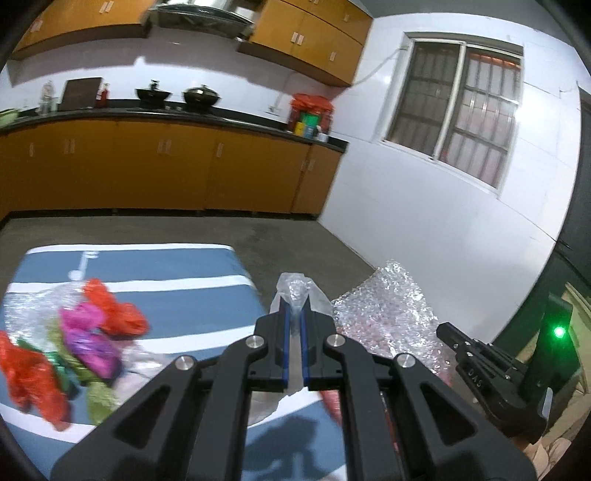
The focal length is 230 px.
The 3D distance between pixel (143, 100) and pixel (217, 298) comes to 170cm.
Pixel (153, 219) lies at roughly 144cm from the camera.
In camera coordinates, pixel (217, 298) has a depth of 38cm.
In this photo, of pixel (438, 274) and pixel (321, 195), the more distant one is pixel (321, 195).
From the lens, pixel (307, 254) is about 169cm away.
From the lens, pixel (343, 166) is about 203cm away.
